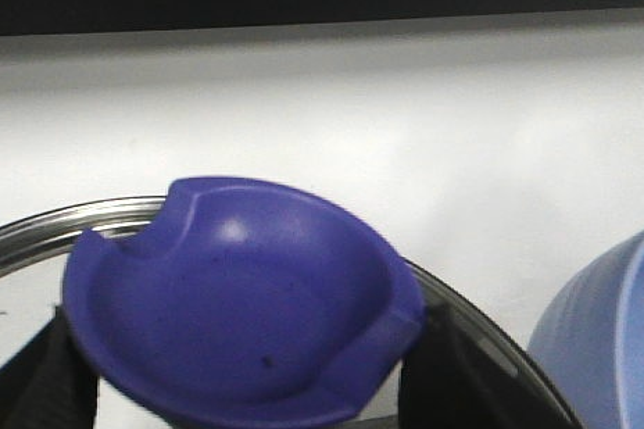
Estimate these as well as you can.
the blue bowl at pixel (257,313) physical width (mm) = 50
